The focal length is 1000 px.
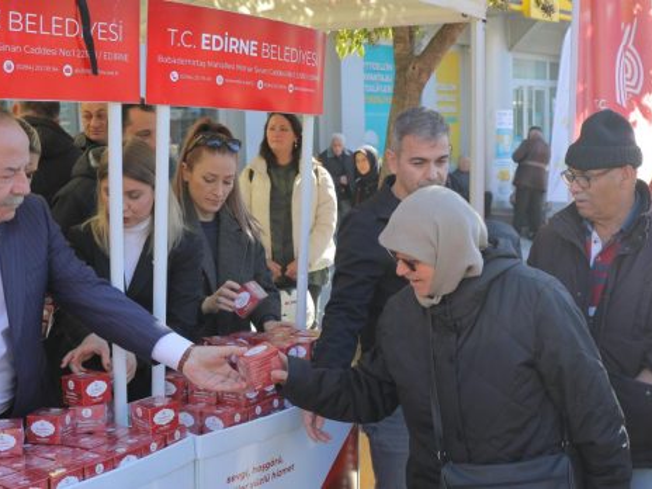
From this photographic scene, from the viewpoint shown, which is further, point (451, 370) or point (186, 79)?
point (186, 79)

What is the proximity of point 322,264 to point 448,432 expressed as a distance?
148 inches

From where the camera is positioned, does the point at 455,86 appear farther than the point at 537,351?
Yes

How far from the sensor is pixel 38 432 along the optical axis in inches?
108

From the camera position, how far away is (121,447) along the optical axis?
2713 millimetres

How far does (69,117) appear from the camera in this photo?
12435 mm

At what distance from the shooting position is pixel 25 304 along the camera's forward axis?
9.09ft

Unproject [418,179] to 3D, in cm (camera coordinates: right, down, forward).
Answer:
(30, -21, 327)

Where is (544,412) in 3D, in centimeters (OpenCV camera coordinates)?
(56, 43, 257)

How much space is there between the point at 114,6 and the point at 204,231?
1.23m

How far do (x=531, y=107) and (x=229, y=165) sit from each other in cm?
1981

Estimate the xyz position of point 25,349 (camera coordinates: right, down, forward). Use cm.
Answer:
(-83, 29, 278)

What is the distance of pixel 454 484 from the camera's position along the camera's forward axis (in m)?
2.56

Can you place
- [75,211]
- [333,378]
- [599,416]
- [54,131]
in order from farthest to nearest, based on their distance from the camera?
[54,131] → [75,211] → [333,378] → [599,416]

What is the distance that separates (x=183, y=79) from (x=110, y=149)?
13.3 inches

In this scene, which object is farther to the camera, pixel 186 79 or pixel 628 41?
pixel 628 41

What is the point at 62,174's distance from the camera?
476 centimetres

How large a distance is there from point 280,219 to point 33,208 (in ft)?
10.9

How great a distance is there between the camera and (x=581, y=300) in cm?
318

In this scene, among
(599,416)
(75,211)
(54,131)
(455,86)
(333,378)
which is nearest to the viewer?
(599,416)

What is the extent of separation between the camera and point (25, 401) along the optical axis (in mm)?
2820

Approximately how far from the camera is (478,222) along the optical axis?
2545 millimetres

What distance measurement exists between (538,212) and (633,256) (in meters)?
13.3
